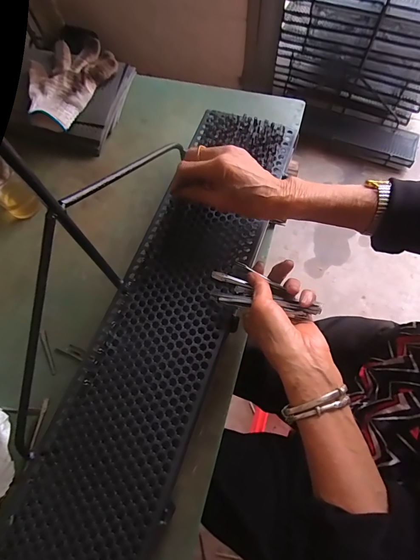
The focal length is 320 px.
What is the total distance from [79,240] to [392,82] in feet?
4.514

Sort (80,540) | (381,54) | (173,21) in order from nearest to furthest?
(80,540)
(381,54)
(173,21)

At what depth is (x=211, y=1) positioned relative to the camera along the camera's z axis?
1.177m

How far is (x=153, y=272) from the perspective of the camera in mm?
402

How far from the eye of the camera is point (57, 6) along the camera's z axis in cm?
131.5

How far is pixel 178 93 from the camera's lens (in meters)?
0.617

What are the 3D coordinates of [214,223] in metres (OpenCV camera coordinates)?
(0.007, -0.090, 0.516)

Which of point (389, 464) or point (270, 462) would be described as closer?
point (389, 464)

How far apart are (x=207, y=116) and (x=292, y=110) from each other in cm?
19.3

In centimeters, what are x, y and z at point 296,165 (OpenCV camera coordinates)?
(14.1, -18.8, 52.9)

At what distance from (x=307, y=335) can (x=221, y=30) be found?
1408 mm

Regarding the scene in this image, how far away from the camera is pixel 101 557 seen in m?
0.385

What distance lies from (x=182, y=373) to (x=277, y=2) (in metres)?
1.363

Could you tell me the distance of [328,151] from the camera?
4.296 ft

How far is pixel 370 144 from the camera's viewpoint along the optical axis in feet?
4.174

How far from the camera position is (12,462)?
0.366m

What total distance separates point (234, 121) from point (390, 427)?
1.429ft

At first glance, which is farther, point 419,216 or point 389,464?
point 419,216

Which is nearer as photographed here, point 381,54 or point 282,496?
point 282,496

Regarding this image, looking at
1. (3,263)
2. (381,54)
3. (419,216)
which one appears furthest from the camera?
(381,54)

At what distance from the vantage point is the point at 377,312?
3.532ft

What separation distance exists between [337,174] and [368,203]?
1092mm

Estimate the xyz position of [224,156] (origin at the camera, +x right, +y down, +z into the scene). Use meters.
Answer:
(0.016, -0.131, 0.341)
